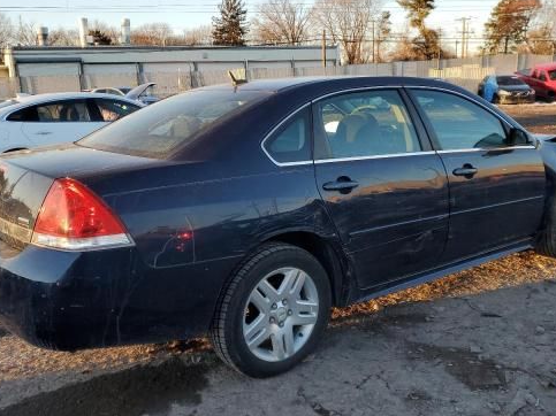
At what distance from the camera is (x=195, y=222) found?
264 centimetres

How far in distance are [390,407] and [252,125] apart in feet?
5.13

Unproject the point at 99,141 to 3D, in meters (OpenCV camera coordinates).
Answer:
(-1.08, -0.40, 3.43)

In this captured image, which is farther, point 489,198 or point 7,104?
point 7,104

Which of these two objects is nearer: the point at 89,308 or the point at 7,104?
the point at 89,308

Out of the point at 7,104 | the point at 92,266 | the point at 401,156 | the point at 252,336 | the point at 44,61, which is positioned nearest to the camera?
the point at 92,266

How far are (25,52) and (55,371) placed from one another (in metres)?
40.9

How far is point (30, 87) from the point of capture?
26.5 metres

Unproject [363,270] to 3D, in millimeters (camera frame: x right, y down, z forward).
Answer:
(497, 366, 3335)

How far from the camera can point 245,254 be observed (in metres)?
2.81

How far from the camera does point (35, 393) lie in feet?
9.50

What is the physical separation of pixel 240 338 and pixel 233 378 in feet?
1.01

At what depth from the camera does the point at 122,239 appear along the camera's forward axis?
249 centimetres

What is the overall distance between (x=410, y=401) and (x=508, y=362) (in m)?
0.73

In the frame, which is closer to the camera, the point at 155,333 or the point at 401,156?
the point at 155,333

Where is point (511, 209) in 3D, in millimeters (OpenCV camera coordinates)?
(1701, 12, 4151)

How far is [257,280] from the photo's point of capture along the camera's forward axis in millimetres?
2863

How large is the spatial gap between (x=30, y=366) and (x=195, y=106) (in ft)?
5.76

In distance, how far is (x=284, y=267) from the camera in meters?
2.96

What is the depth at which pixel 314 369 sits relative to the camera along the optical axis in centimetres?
312

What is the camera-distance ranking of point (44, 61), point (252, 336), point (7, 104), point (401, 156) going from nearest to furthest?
1. point (252, 336)
2. point (401, 156)
3. point (7, 104)
4. point (44, 61)

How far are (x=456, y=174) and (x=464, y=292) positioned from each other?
991mm

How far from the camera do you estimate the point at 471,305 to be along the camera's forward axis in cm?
396
